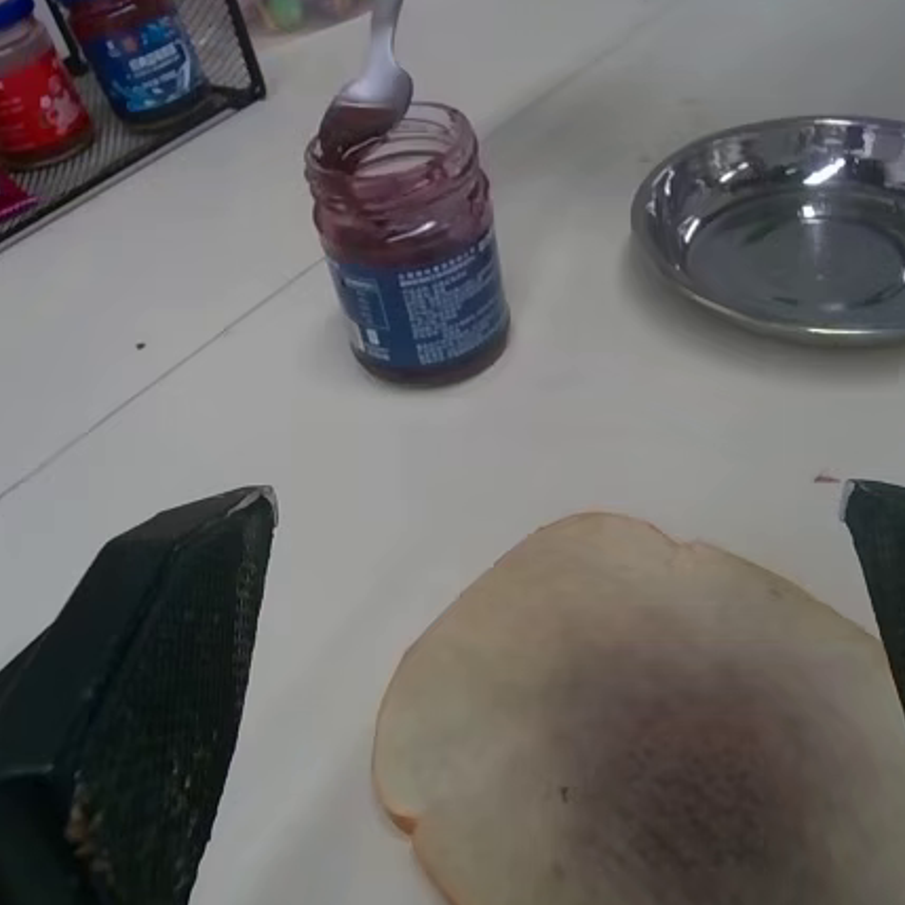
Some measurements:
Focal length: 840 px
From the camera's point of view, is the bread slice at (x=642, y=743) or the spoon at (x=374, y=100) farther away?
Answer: I'd go with the spoon.
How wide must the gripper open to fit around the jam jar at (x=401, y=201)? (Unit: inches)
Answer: Probably around 2.1 inches.
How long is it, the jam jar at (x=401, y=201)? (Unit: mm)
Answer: That's around 82 millimetres.
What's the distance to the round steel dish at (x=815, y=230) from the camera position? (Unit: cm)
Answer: 31.7 centimetres, roughly.
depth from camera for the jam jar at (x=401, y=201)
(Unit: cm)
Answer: It's about 25.1 centimetres away.
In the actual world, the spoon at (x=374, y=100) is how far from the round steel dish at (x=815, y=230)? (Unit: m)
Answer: They're about 0.173 metres apart.
